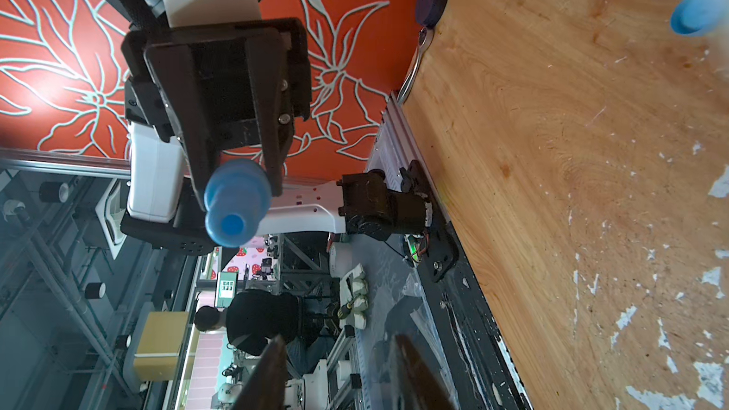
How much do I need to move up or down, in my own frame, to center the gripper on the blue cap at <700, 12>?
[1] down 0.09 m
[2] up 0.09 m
2
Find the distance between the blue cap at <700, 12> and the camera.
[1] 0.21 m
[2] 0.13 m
1
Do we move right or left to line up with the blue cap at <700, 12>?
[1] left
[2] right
2
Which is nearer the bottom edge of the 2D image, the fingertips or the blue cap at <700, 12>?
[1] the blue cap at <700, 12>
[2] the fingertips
2
